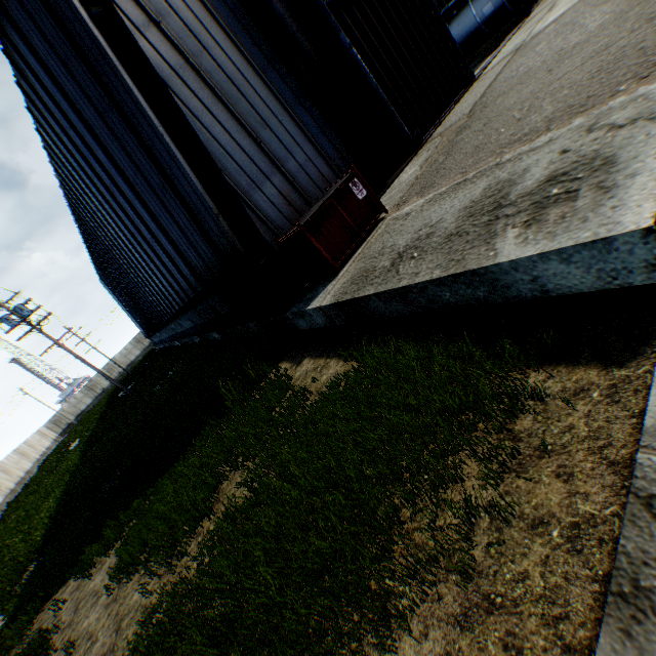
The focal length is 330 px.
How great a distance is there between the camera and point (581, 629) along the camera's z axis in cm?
162

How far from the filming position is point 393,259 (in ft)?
16.4

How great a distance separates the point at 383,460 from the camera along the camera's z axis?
3184 mm

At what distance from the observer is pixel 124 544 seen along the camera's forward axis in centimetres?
579

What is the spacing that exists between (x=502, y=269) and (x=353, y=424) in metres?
2.29

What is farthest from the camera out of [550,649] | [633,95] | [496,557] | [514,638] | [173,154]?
[173,154]

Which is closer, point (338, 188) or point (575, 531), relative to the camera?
point (575, 531)

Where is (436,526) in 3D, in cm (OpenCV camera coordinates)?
(78, 143, 236)

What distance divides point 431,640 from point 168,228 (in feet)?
34.5

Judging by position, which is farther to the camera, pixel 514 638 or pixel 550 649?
pixel 514 638

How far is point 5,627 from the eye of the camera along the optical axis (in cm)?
688

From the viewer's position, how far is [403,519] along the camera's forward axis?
2686 mm

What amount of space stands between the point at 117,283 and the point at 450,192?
32822 millimetres

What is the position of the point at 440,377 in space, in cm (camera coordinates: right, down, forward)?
(115, 51, 335)

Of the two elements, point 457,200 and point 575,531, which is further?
point 457,200

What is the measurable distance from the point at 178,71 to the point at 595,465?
9.05 m

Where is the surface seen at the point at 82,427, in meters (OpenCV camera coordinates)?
(-25.54, 10.40, 34.12)

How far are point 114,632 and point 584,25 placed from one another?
13.7m

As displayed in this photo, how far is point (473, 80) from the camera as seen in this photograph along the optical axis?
1152 cm

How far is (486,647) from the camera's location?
5.95 ft

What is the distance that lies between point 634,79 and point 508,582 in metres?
5.21

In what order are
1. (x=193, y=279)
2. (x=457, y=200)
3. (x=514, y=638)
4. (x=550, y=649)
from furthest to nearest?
(x=193, y=279), (x=457, y=200), (x=514, y=638), (x=550, y=649)

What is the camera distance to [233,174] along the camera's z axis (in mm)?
7180
